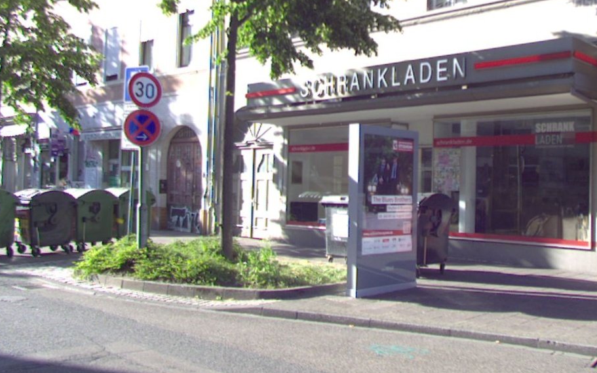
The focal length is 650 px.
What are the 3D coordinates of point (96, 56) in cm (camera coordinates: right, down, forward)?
(-637, -403, 2140)

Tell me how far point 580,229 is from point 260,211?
9552 mm

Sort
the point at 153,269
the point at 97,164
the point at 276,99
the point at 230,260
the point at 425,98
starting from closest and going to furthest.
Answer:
the point at 153,269 < the point at 230,260 < the point at 425,98 < the point at 276,99 < the point at 97,164

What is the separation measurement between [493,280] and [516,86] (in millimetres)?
3311

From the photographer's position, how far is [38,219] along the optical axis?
14.9 meters

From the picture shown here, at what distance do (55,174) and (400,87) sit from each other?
840 inches

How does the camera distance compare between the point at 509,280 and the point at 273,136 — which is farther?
the point at 273,136

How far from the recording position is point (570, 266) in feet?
39.2

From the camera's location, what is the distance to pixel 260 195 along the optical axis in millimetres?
19201

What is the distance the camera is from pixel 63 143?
27342mm

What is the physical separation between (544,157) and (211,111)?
10027mm

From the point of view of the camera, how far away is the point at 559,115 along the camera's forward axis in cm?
1245

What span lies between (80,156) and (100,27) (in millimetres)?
5132

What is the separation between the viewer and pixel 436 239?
11240 mm

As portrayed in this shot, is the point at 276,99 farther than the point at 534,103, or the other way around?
the point at 276,99

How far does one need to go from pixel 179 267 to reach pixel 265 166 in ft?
37.7

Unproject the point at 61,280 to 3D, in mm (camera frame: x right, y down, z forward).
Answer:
(-3941, 1521, 11470)

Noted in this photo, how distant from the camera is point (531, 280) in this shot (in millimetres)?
10964

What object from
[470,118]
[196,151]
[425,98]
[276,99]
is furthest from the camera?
[196,151]

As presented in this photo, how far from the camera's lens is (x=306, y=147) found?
1741 centimetres

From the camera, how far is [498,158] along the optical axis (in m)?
18.8

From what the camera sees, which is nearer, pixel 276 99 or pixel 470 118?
pixel 470 118

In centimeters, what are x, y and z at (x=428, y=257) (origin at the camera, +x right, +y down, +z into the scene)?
(226, 119, 1120)
